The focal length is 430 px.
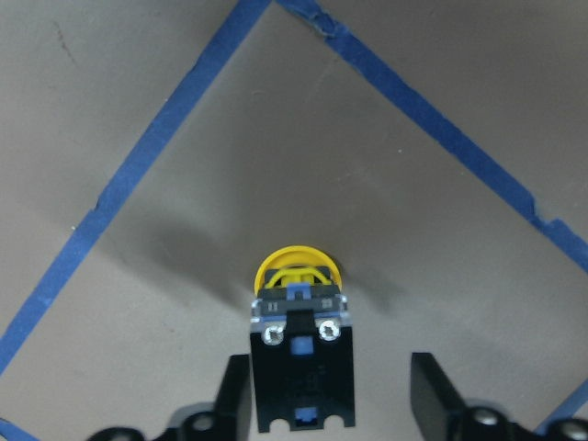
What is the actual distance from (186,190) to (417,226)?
0.10 meters

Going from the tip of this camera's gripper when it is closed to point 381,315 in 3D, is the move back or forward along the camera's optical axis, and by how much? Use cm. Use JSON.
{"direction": "forward", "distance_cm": 4.0}

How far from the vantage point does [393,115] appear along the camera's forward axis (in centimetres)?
18.0

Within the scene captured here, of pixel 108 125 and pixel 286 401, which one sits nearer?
pixel 286 401

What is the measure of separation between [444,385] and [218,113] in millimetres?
131

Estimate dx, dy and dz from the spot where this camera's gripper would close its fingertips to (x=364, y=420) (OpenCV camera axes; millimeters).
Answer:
(21, 41, 52)

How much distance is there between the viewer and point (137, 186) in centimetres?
18.3

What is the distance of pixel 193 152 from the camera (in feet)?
0.59

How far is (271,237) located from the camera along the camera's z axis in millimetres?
190

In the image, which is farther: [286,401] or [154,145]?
[154,145]

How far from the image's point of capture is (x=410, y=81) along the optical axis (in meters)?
0.18

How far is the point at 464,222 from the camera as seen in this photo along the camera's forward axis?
0.19 metres

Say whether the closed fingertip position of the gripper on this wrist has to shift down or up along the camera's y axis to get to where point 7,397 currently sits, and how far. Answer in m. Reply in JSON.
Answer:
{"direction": "down", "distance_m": 0.027}

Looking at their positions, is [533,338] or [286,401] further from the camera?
[533,338]

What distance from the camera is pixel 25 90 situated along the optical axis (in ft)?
0.57

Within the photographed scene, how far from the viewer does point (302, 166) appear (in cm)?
18.3

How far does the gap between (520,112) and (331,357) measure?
135mm

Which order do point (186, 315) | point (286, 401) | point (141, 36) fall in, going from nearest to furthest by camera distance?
point (286, 401) < point (141, 36) < point (186, 315)

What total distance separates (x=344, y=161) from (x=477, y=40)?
2.85 inches

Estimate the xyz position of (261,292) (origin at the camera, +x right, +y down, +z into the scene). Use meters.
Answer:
(-0.012, 0.024, 0.147)

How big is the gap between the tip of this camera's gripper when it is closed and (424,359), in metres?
0.04

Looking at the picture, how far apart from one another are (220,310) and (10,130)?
0.381 ft

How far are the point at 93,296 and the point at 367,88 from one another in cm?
15.1

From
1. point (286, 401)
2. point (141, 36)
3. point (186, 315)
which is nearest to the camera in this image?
point (286, 401)

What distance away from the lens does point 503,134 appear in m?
0.18

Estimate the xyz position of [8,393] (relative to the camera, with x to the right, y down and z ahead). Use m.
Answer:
(-0.138, 0.082, 0.203)

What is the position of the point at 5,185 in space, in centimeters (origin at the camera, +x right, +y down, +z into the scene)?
(-12.4, -1.6, 18.1)
